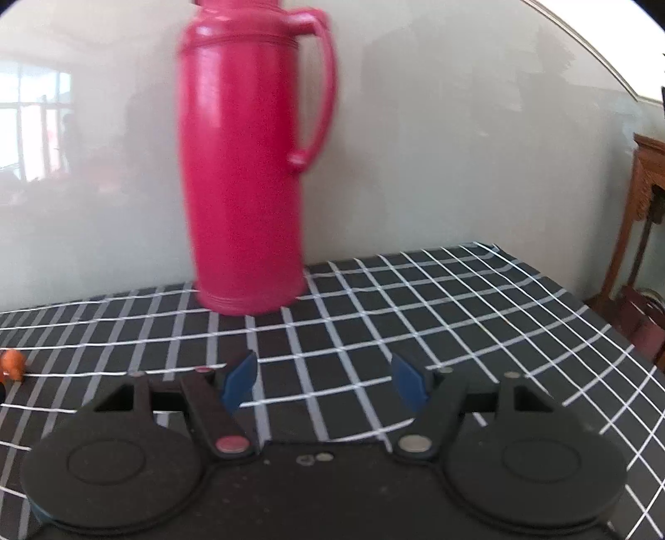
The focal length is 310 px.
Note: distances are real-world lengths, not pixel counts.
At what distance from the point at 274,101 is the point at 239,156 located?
0.060m

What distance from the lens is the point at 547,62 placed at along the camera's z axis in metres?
0.391

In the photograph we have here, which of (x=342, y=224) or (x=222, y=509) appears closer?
(x=222, y=509)

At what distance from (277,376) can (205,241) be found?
15.5 centimetres

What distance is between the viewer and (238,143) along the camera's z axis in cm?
25.0

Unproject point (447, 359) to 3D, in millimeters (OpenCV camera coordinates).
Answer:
(110, 69, 260)

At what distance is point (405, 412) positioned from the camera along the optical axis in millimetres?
210

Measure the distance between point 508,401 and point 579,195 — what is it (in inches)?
32.58

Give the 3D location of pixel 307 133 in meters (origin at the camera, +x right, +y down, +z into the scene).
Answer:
(-0.023, -0.184, 0.348)

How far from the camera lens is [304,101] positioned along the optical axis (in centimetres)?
33.3

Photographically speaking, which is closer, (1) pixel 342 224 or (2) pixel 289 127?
(2) pixel 289 127

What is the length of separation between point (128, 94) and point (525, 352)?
0.542 m

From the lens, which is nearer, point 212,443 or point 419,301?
point 212,443

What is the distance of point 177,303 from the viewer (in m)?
0.335

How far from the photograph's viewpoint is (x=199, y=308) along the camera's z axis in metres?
0.329

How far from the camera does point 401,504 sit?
4.1 centimetres

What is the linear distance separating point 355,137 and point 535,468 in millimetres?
417

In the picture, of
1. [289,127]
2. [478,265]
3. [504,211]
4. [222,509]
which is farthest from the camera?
[504,211]

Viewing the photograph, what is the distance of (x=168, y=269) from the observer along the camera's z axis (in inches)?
15.37

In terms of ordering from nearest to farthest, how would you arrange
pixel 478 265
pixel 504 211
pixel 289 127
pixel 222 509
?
1. pixel 222 509
2. pixel 289 127
3. pixel 478 265
4. pixel 504 211

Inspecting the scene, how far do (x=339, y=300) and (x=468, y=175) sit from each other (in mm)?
321

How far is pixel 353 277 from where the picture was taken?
0.397 metres

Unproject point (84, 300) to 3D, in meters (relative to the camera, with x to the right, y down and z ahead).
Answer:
(-0.332, 0.024, 0.330)
